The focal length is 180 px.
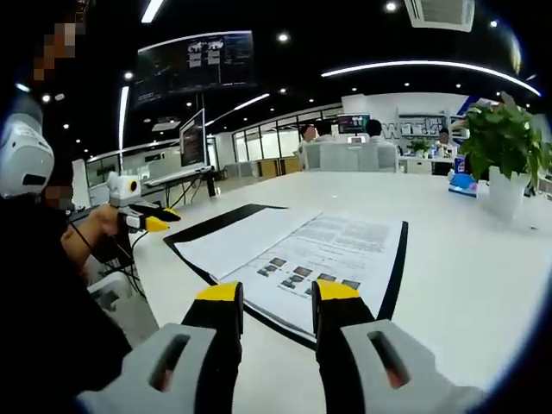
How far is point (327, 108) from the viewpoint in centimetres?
501.7

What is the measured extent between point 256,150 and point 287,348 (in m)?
5.968

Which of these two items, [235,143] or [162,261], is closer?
[162,261]

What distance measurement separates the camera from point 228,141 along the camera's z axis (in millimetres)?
5610

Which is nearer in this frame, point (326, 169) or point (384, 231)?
point (384, 231)

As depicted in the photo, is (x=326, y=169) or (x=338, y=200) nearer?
(x=338, y=200)

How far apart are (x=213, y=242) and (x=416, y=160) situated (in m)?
2.808

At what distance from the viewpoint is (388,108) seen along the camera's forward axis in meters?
3.718

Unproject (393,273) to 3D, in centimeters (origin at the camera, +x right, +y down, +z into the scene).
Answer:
(15.1, 9.1, 18.6)

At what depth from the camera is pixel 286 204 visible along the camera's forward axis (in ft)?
1.832

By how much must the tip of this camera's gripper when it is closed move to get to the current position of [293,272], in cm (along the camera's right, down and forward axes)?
(1.0, 3.1, 9.0)

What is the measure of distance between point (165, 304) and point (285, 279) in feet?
0.543

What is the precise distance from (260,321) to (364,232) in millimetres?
229

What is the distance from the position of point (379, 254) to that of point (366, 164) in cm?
117.9

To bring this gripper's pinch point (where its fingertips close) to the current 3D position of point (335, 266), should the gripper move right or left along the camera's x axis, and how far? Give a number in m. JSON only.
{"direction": "right", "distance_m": 0.064}

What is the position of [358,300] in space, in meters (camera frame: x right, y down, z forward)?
(0.042, 0.050, 0.077)

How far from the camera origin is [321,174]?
113.1 cm

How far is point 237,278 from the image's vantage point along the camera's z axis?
0.219 meters

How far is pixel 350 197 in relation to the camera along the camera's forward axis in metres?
0.543

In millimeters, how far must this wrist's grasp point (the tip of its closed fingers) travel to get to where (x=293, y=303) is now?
60

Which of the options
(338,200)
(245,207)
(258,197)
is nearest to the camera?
(338,200)

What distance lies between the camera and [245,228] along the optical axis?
0.409 m

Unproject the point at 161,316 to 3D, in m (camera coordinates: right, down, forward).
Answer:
(-0.143, 0.139, 0.158)

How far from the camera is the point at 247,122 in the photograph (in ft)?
18.151

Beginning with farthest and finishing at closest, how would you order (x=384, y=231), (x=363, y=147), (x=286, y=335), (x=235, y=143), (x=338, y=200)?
(x=235, y=143)
(x=363, y=147)
(x=338, y=200)
(x=384, y=231)
(x=286, y=335)

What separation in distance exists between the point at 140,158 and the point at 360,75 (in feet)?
22.594

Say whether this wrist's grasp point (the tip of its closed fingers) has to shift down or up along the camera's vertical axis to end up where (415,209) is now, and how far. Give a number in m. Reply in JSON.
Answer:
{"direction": "up", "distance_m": 0.042}
